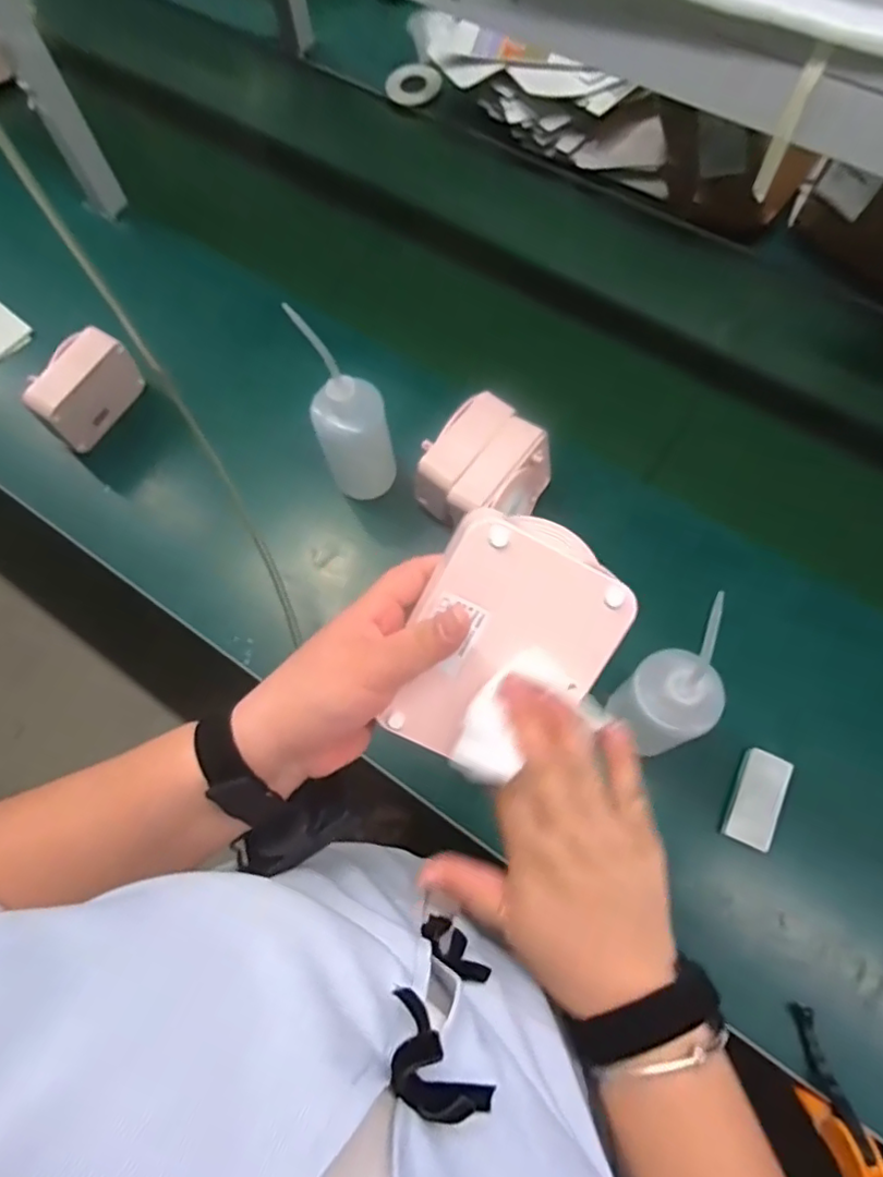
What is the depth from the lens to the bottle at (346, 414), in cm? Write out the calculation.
Edges: (300, 317), (347, 497)
Real size across the line of sight ≈ 19.8 cm
Apparent size = √((347 - 300)² + (497 - 317)²) = 186 px
Focal length ≈ 650 px
Depth = focal length · real size / apparent size = 650 · 19.8 / 186 = 69.2 cm
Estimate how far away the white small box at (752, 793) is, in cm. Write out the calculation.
Edges: (771, 753), (744, 844)
Real size across the line of sight ≈ 9.3 cm
Apparent size = √((771 - 744)² + (844 - 753)²) = 95 px
Depth = focal length · real size / apparent size = 650 · 9.3 / 95 = 63.6 cm
